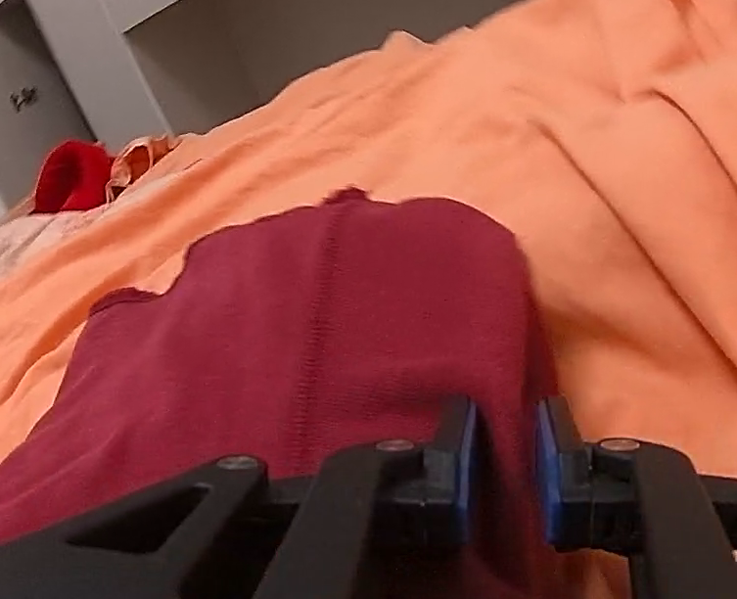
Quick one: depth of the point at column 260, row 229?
roughly 29.8 centimetres

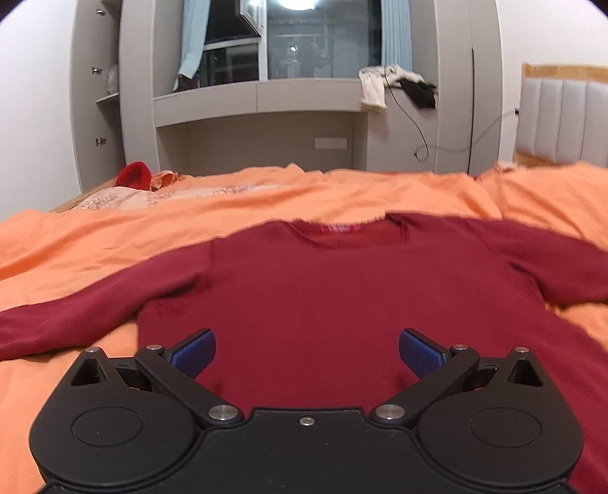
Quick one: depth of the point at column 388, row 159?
roughly 164.8 centimetres

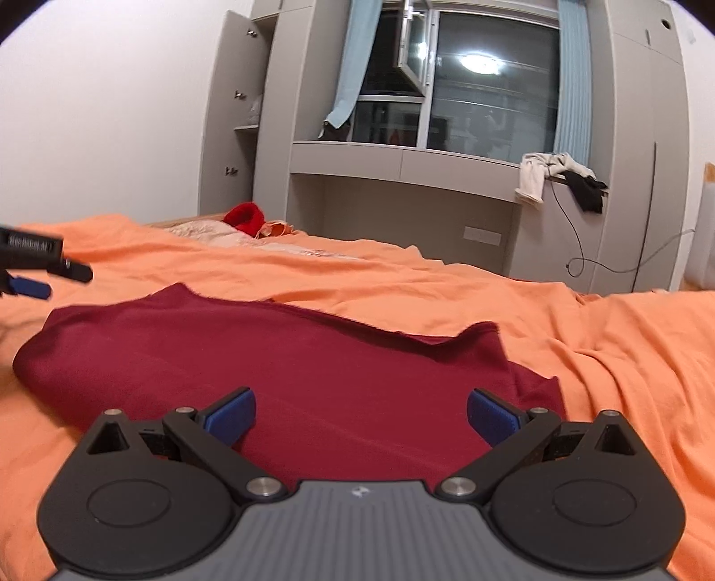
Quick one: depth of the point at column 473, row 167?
roughly 152.4 centimetres

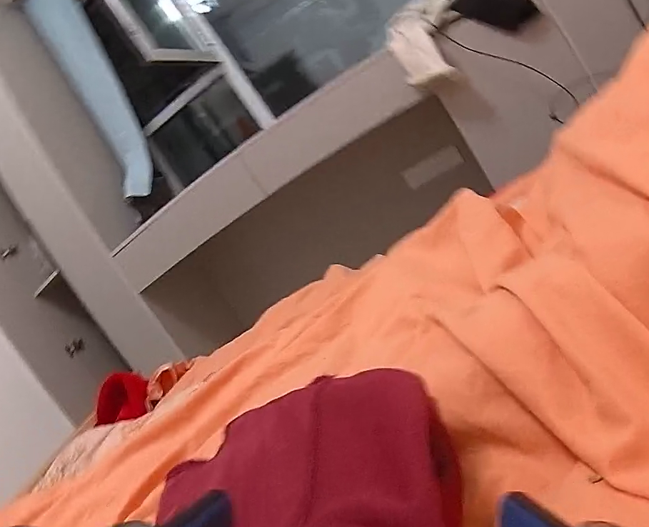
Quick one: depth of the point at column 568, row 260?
roughly 28.4 centimetres

